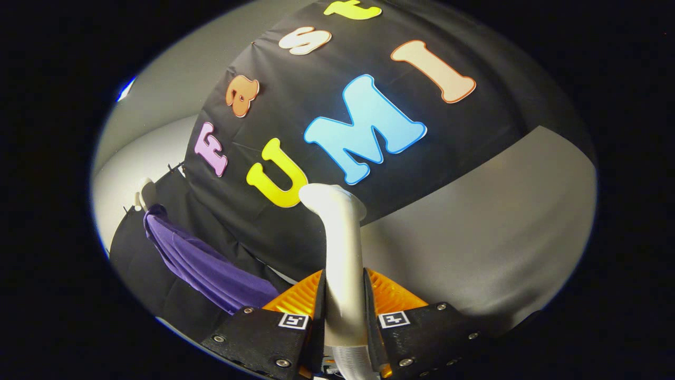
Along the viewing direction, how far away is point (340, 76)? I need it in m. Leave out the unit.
0.434
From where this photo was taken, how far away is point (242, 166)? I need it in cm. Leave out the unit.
75.0
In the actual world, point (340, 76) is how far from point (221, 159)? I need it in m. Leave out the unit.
0.772
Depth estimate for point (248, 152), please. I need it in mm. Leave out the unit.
701
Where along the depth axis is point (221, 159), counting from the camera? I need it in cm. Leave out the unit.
76.3
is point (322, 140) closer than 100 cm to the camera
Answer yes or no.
yes
